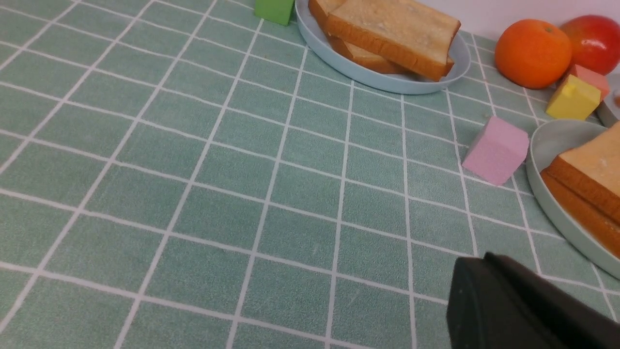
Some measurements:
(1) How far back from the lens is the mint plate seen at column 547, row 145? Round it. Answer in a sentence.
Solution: The camera is separated from the mint plate seen at column 547, row 145 by 39cm.
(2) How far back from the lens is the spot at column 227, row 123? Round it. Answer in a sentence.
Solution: The camera is separated from the spot at column 227, row 123 by 31cm.
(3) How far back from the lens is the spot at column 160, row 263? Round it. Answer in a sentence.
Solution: The camera is separated from the spot at column 160, row 263 by 23cm.
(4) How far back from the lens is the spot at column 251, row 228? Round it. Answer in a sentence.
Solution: The camera is separated from the spot at column 251, row 228 by 26cm.
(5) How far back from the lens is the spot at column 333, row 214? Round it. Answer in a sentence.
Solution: The camera is separated from the spot at column 333, row 214 by 28cm.
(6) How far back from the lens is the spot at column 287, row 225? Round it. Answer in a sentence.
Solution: The camera is separated from the spot at column 287, row 225 by 27cm.
